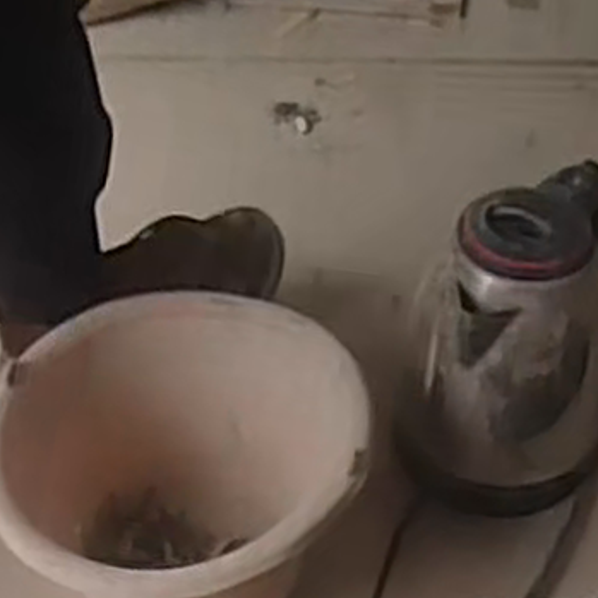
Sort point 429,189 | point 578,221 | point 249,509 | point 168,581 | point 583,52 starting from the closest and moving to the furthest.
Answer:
point 168,581 → point 578,221 → point 249,509 → point 429,189 → point 583,52

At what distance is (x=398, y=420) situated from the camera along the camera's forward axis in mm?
1068

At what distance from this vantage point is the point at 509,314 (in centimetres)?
87.5

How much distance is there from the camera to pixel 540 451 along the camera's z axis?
94.7cm

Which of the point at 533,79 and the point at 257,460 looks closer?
the point at 257,460

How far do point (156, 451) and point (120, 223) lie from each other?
31.8cm

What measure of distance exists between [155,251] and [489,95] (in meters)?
0.486

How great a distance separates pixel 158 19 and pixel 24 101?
72.7 cm

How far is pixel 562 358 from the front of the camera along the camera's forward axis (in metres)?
0.924

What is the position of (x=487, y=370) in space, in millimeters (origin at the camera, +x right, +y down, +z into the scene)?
(132, 51, 921)

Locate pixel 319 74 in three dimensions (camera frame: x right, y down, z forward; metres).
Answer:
(0.021, -0.235, 1.382)

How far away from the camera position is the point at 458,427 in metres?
0.947

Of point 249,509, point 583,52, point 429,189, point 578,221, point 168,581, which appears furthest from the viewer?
point 583,52

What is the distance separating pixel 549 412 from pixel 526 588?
0.411 ft

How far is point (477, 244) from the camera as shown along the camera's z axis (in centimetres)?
87.9

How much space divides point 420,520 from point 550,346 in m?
0.201

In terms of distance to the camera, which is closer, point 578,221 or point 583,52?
point 578,221

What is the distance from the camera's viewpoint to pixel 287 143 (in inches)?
51.64

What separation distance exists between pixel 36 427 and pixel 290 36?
67.2cm

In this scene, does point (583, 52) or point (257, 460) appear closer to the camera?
point (257, 460)

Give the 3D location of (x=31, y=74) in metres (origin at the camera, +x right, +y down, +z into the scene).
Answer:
(-0.152, -0.128, 0.743)

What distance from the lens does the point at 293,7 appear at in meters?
1.462

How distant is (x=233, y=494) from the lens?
970 mm
